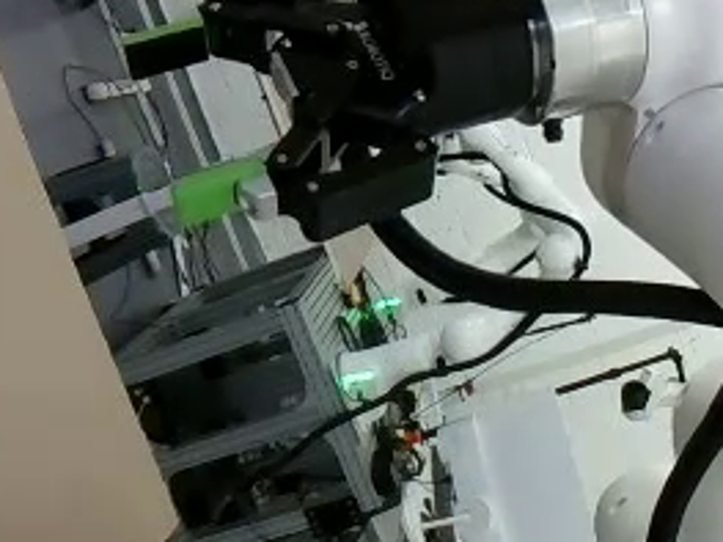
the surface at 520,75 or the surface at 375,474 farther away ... the surface at 375,474
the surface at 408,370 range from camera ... 2.8 meters
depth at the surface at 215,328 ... 2.5 meters
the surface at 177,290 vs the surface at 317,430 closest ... the surface at 317,430
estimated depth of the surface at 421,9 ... 0.4 meters
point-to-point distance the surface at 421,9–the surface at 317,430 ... 2.1 meters
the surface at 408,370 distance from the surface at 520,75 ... 2.4 meters
